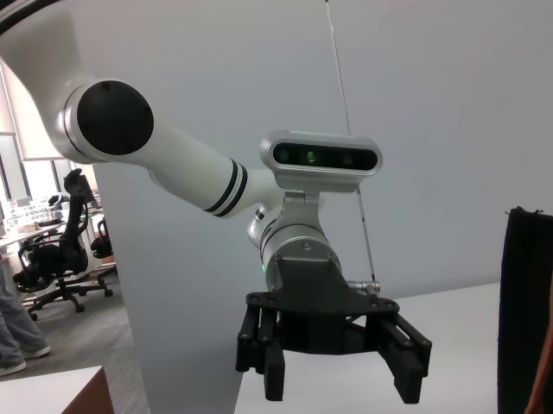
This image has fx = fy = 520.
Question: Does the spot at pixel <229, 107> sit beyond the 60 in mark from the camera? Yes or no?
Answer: No

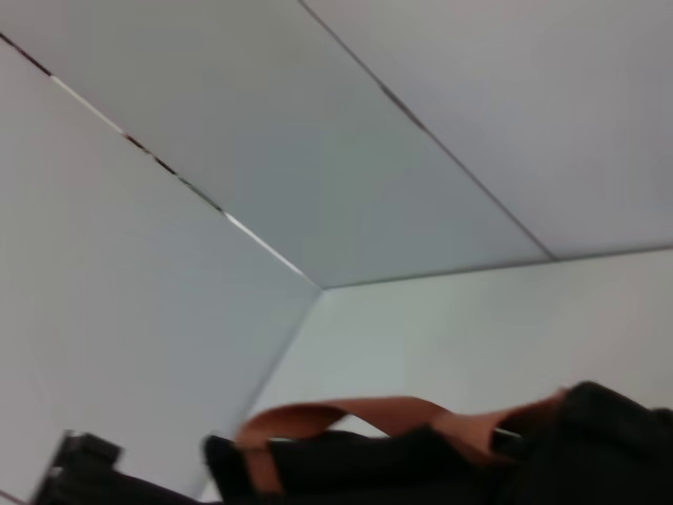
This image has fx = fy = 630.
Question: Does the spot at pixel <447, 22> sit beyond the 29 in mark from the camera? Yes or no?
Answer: No

